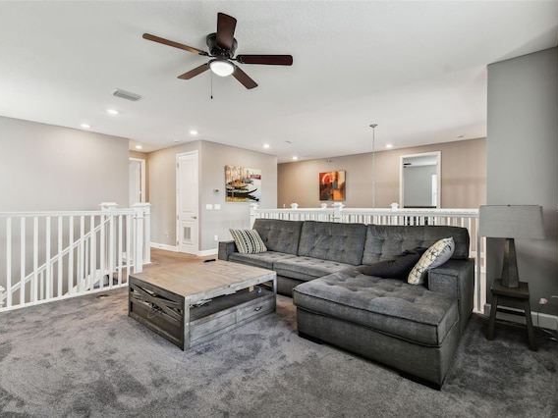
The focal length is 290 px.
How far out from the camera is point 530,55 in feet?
9.12

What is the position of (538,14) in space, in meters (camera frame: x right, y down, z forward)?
(1.98, -1.49, 2.23)

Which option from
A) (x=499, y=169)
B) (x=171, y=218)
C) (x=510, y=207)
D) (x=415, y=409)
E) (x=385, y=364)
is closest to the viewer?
(x=415, y=409)

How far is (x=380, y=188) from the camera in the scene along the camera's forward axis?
766cm

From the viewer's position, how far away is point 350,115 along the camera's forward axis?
15.4 feet

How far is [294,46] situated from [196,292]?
231 centimetres

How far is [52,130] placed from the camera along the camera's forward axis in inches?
209

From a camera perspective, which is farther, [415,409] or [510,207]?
[510,207]

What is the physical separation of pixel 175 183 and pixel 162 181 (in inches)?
24.8

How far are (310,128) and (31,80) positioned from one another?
4.09 m

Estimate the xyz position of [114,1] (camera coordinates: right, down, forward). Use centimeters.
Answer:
(-119, -150, 209)

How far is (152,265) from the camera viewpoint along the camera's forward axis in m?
5.27

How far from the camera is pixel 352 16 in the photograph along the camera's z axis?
2224mm

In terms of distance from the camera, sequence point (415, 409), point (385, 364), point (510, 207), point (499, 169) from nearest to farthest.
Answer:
point (415, 409) → point (385, 364) → point (510, 207) → point (499, 169)

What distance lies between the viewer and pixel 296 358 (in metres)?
2.06

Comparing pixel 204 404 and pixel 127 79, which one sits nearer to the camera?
pixel 204 404

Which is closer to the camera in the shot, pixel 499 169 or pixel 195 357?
pixel 195 357

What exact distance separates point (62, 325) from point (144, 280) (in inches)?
33.2

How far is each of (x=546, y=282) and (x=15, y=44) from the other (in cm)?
531

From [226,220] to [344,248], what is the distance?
409 cm

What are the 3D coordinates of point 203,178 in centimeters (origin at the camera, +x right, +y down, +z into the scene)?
(-168, -69, 648)

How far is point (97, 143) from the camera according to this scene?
586cm

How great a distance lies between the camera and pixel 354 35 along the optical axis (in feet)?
8.13
